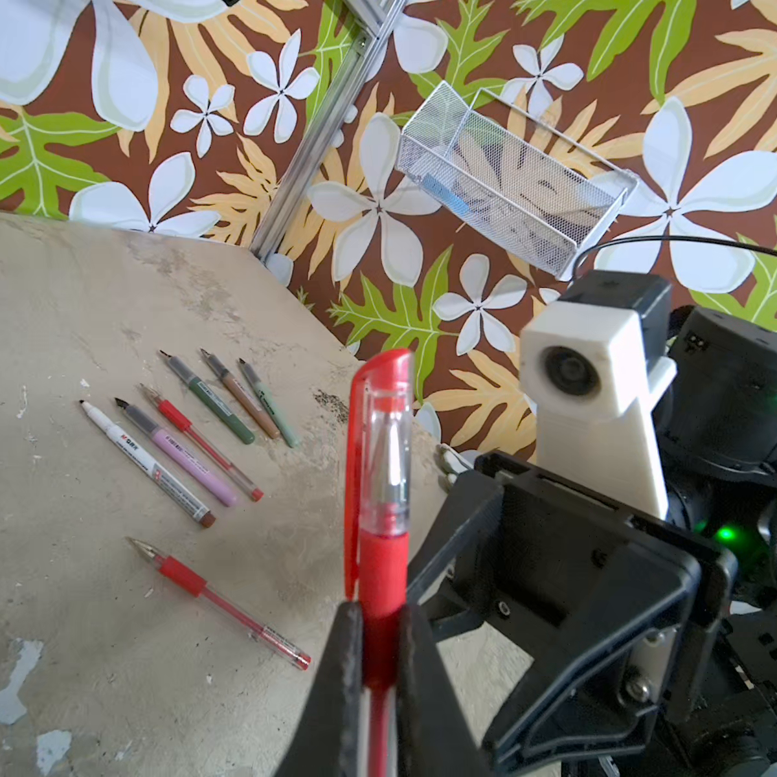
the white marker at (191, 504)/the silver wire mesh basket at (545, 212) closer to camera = white marker
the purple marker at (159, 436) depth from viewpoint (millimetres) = 340
